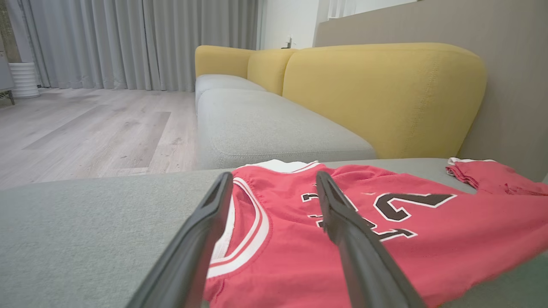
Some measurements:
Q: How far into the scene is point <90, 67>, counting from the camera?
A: ~9.1 ft
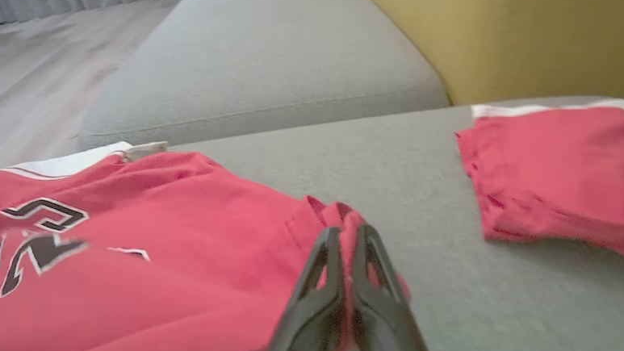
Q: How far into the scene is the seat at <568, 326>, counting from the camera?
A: ~0.6 ft
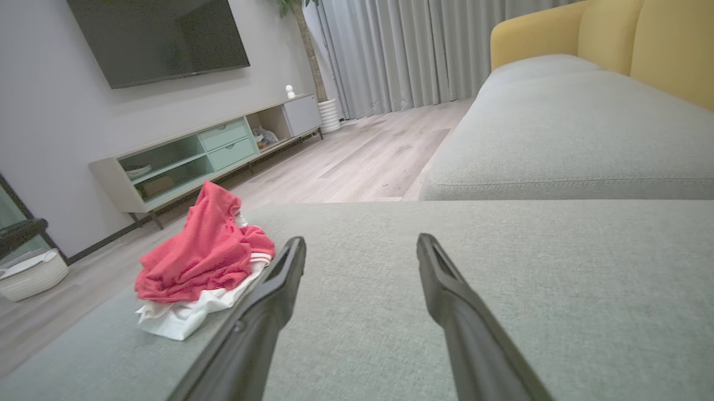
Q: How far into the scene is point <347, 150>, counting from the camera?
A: ~7.9 ft
